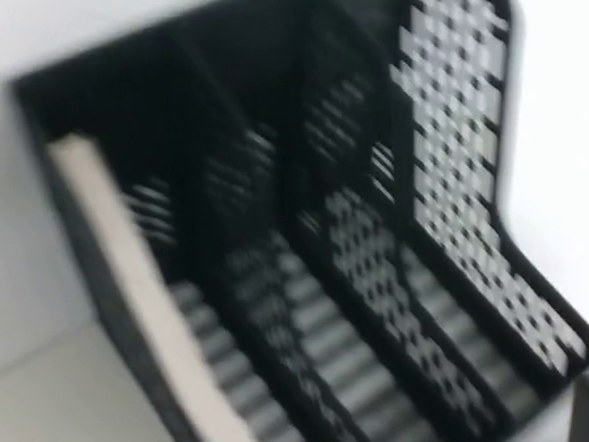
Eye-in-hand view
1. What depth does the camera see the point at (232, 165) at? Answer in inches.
18.5
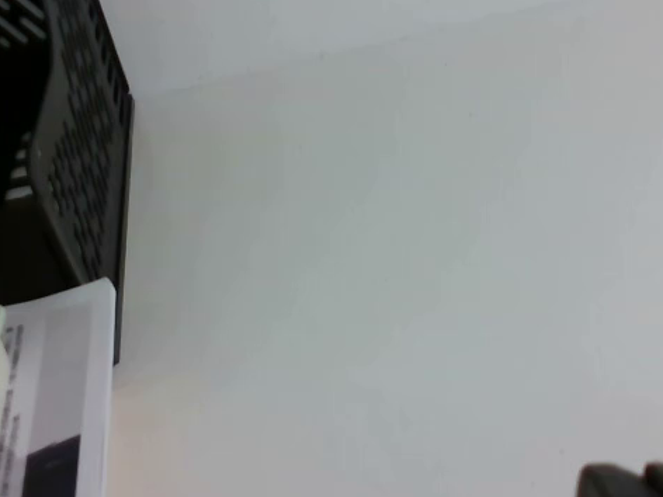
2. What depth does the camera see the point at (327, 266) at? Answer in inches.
16.0
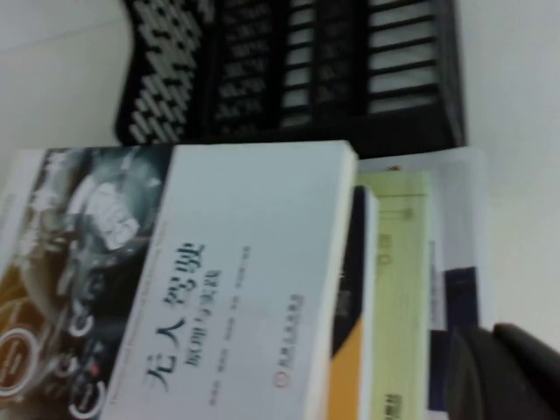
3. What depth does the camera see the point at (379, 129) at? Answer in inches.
13.1
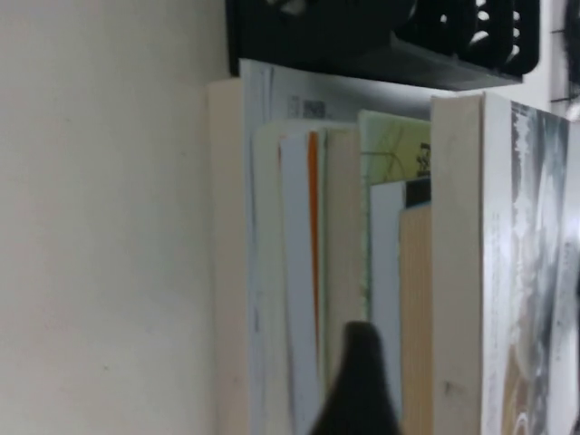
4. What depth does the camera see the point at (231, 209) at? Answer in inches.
11.2
